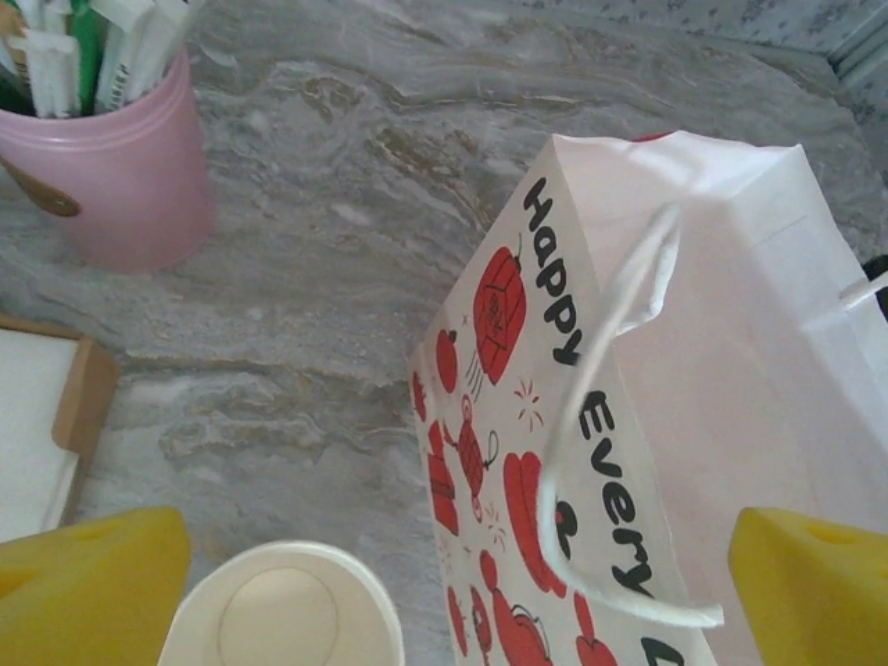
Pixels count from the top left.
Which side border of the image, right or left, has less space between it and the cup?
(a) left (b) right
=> (a) left
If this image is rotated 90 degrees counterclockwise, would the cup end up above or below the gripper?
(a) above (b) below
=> (b) below
